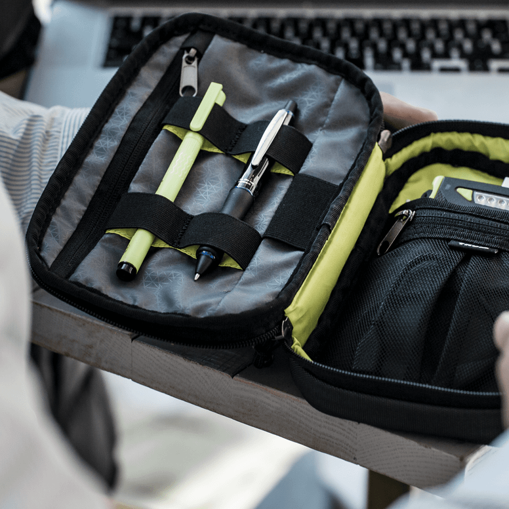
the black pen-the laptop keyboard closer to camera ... black pen
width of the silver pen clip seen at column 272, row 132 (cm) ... 0.7
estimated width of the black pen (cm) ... 1.1
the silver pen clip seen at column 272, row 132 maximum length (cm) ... 4.3
